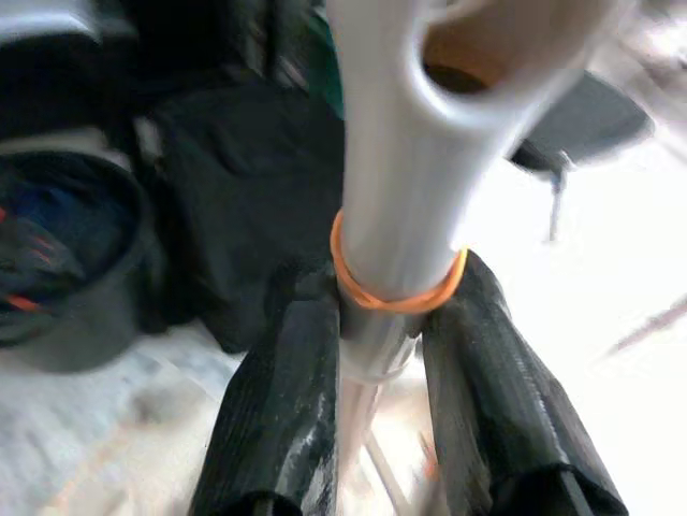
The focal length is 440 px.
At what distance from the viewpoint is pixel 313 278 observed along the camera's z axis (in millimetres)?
79

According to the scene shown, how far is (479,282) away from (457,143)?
0.027 m

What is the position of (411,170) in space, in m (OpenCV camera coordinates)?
(0.009, -0.012, 0.060)

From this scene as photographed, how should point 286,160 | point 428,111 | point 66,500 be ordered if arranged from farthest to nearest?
point 286,160 → point 66,500 → point 428,111

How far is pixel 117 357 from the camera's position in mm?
761

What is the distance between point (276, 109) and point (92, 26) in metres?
0.388

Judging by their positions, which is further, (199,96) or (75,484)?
(199,96)

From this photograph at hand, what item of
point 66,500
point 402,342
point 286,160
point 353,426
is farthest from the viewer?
point 286,160

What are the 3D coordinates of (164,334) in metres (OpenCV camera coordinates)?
(-0.343, 0.150, 0.816)

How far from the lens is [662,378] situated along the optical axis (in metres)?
0.981

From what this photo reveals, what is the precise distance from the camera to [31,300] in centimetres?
53.2

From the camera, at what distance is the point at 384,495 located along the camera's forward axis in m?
0.705

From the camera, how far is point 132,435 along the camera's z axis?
2.293 feet

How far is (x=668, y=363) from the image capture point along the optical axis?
1014mm

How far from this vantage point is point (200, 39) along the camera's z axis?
0.916 meters

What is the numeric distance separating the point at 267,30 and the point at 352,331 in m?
0.947

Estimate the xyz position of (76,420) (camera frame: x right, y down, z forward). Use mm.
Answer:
(-436, 268, 696)

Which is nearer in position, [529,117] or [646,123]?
[529,117]

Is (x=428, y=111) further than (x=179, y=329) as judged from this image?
No

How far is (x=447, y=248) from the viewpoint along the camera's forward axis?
67 mm

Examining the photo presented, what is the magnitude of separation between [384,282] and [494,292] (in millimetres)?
19

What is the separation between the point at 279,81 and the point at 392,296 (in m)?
0.995

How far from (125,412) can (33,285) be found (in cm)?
29.5
